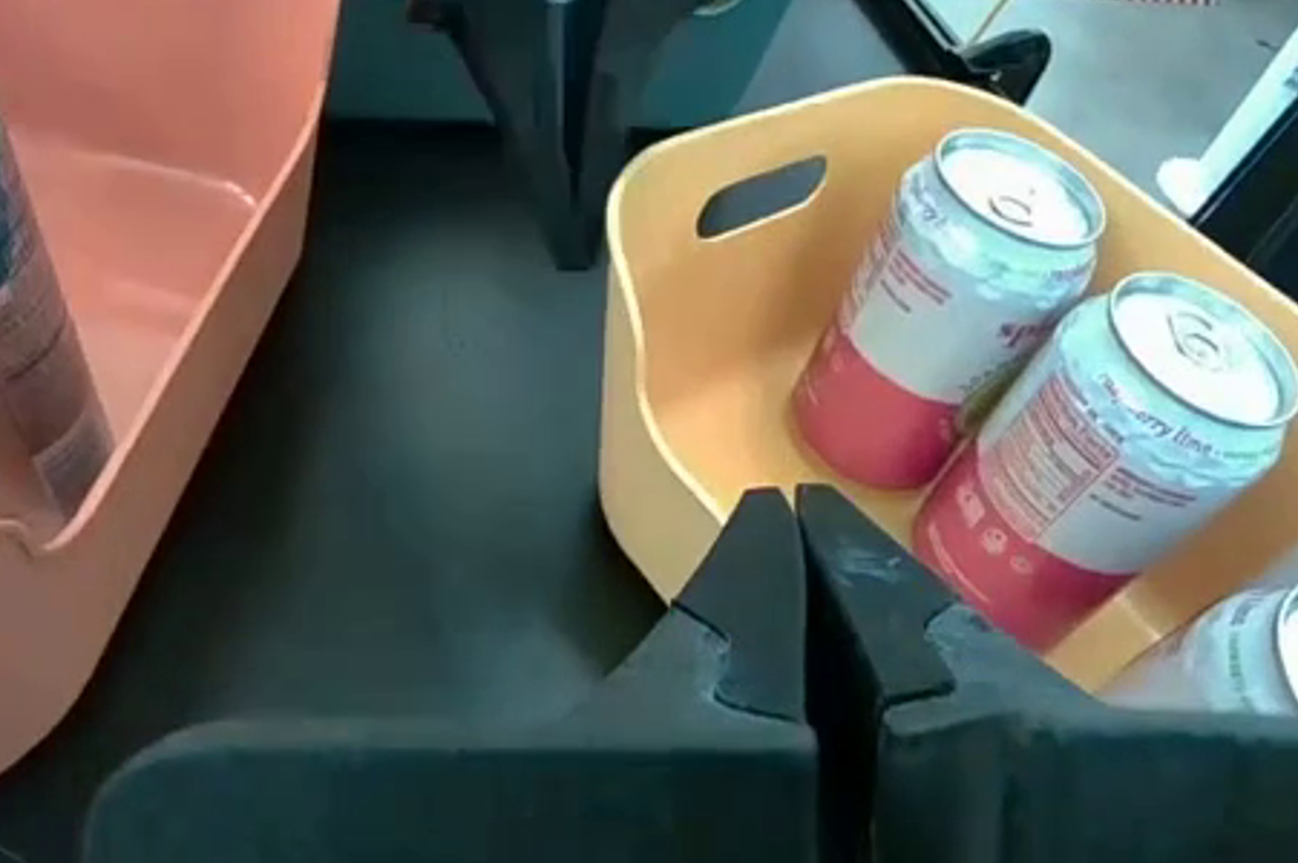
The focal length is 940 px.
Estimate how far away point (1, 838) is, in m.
0.215
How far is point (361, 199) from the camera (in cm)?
39.3
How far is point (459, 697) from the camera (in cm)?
26.1
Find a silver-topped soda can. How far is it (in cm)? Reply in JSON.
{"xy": [974, 271], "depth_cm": 26.8}
